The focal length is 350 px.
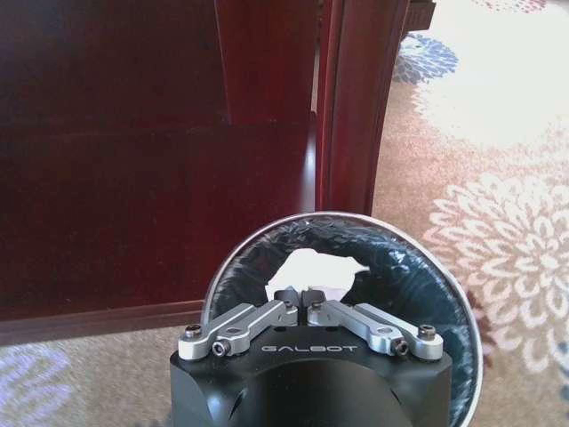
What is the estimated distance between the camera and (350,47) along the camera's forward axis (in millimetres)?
320

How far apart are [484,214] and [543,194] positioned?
15.6 centimetres

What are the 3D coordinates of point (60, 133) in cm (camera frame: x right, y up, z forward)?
(-46.4, 17.1, 72.6)

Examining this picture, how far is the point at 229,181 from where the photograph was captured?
2.159 ft

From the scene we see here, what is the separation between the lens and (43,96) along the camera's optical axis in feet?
2.19

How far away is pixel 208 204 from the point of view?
62.2 centimetres

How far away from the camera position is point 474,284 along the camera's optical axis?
1.913 feet

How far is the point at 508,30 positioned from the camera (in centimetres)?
123.7

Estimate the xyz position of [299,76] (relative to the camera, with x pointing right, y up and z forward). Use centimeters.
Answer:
(3.6, 28.2, 70.6)

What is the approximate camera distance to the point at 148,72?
2.168ft

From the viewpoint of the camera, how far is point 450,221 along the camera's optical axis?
0.67 m

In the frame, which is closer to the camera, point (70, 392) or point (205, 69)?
point (70, 392)

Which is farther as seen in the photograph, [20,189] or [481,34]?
[481,34]

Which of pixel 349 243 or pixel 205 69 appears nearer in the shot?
pixel 349 243

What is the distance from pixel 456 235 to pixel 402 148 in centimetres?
25.5

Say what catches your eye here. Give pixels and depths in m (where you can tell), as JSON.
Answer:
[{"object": "table leg", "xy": [356, 99], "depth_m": 0.358}, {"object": "white crumpled wad", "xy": [320, 265]}]

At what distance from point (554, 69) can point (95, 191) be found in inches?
51.68

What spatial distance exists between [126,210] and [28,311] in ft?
0.69
